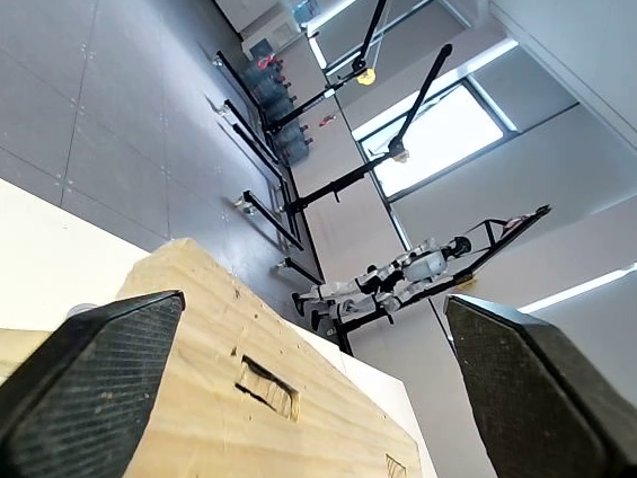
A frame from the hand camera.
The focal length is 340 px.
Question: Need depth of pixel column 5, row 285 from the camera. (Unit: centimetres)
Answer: 30.0 cm

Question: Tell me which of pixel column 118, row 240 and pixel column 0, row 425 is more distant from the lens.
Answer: pixel column 118, row 240

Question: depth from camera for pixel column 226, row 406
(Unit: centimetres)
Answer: 14.3 cm

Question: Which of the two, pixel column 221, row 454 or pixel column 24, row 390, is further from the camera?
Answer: pixel column 221, row 454

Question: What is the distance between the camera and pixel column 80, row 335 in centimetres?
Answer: 6.3 cm

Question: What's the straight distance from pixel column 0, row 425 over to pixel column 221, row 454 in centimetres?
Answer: 10.2 cm

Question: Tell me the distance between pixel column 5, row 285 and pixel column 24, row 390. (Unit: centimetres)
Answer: 33.8 cm

